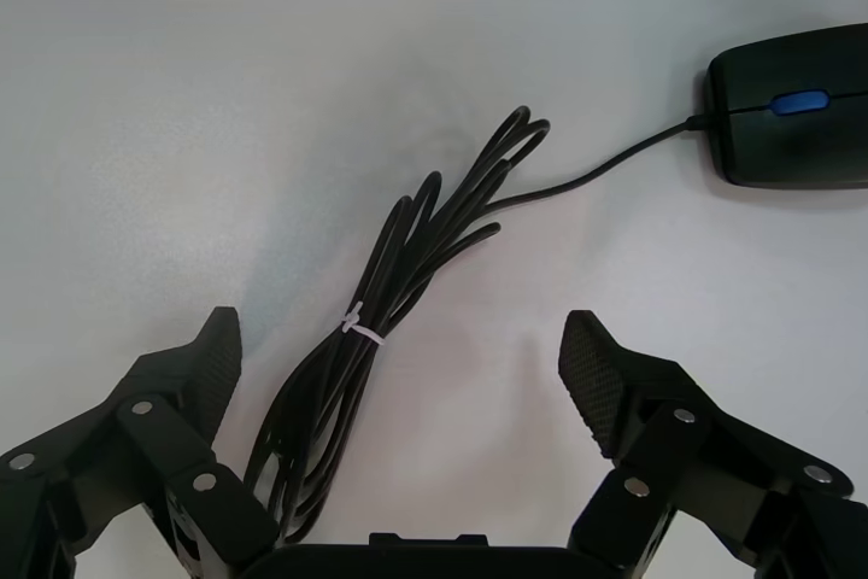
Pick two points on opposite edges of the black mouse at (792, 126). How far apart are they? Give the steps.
Real size ≈ 5.3 cm
Edge pixels: (792, 35), (792, 188)
Size in the image = 188 - 35 = 153 px
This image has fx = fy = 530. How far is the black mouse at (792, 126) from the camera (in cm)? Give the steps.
Distance from the camera = focal length × real size / size in the image = 530 × 5.3 / 153 = 18.4 cm
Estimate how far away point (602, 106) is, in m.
0.184
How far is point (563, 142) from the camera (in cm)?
18.2
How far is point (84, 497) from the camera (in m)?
0.094
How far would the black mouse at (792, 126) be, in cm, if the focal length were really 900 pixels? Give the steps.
Distance from the camera = focal length × real size / size in the image = 900 × 5.3 / 153 = 31.2 cm
